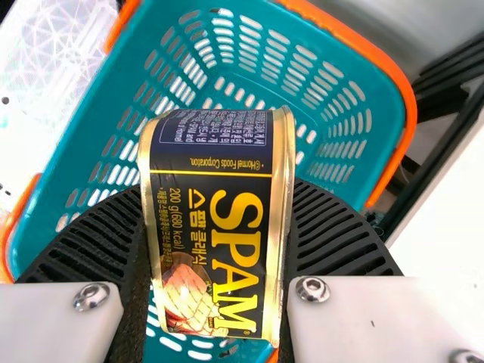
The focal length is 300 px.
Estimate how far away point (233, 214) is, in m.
0.094
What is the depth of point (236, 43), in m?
0.371
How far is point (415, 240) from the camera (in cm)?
22.7
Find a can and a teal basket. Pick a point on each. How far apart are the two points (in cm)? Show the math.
Can: at (215, 166), depth ≈ 9.0 cm
Teal basket: at (184, 53), depth ≈ 36.1 cm
Difference across the image ≈ 16.2 cm
Depth difference = 36.1 - 9.0 = 27.1 cm
Total distance = sqrt(difference across the image^2 + depth difference^2) = sqrt(16.2^2 + 27.1^2) = 31.6 cm
